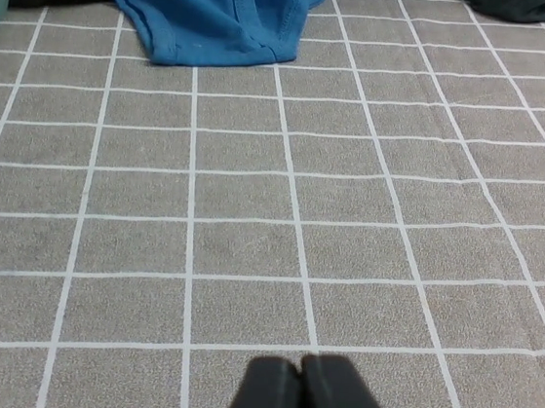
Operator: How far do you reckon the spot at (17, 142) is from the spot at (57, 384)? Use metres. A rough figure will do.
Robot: Close to 0.16 metres.
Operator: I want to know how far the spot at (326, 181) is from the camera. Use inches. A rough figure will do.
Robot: About 17 inches from the camera.
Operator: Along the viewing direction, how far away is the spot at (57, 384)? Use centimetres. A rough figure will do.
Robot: Its depth is about 30 centimetres.
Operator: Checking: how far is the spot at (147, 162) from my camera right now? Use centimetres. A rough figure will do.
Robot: The spot at (147, 162) sits about 42 centimetres away.
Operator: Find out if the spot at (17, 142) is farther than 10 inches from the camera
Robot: Yes
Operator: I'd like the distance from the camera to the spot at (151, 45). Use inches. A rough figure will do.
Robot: That's 21 inches.
